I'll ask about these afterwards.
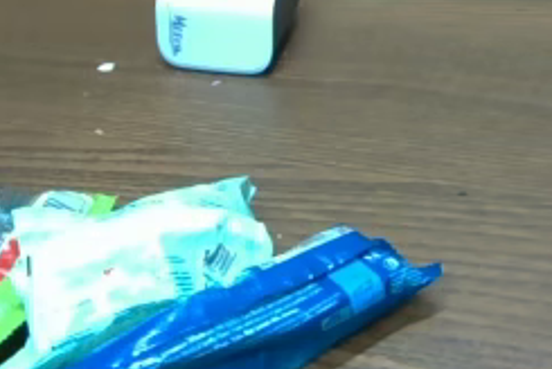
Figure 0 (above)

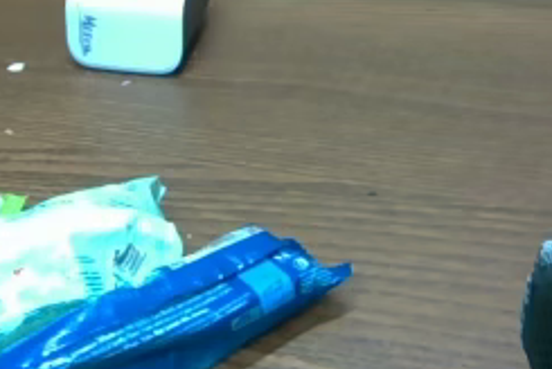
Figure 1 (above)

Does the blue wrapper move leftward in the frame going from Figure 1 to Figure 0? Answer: no
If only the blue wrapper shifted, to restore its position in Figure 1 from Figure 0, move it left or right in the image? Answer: left
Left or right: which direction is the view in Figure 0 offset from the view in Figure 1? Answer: left
